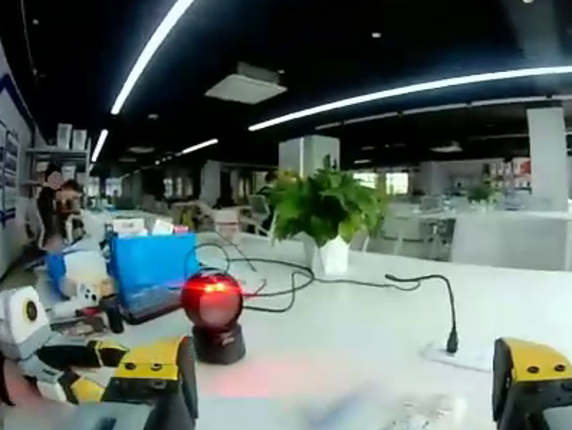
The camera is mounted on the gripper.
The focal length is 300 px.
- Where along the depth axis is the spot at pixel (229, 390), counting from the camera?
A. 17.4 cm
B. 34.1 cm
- B. 34.1 cm
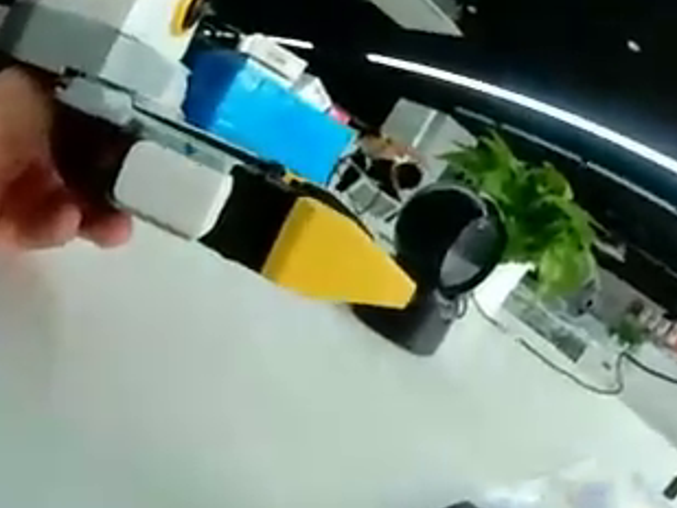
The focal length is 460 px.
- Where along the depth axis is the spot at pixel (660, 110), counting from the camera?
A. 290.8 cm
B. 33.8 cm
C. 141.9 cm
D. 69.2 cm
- A. 290.8 cm
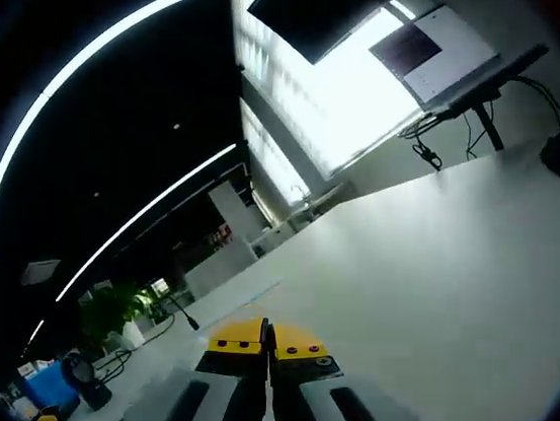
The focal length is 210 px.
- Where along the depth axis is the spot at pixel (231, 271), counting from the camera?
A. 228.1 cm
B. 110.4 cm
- B. 110.4 cm
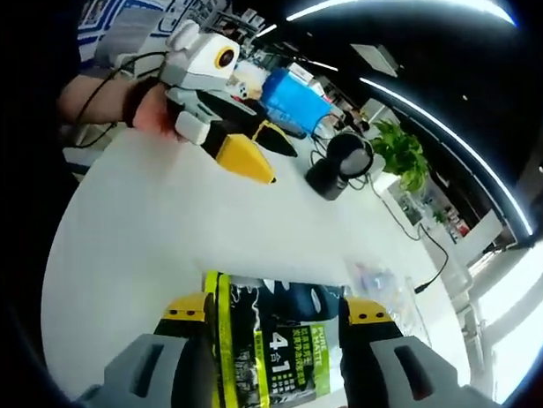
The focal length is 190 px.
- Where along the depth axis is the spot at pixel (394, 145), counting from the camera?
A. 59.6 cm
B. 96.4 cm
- A. 59.6 cm
